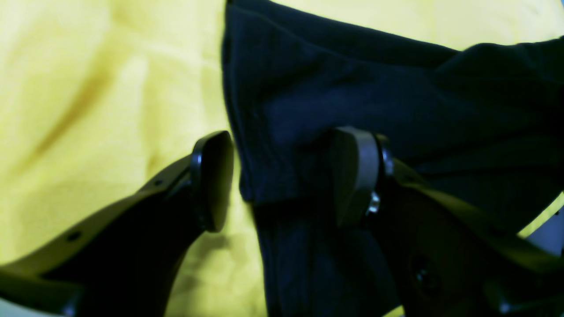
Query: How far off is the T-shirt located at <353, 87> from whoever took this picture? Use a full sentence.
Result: The z-distance from the camera to the T-shirt located at <353, 87> is 5.5 inches.
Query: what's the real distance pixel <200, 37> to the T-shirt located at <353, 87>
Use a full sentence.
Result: The vector from pixel <200, 37> to the T-shirt located at <353, 87> has a length of 3.4 inches.
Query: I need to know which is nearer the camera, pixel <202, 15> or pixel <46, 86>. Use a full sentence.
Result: Comparing how far pixel <202, 15> and pixel <46, 86> are from the camera, the nearer is pixel <46, 86>.
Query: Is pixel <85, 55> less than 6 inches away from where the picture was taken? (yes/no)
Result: yes
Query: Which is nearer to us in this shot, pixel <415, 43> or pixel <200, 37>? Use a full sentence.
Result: In the comparison between pixel <415, 43> and pixel <200, 37>, the closer to the camera is pixel <200, 37>.
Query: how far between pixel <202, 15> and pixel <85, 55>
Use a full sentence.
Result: The real-world distance between pixel <202, 15> and pixel <85, 55> is approximately 2.1 inches.
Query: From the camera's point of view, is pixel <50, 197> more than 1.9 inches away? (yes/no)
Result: yes
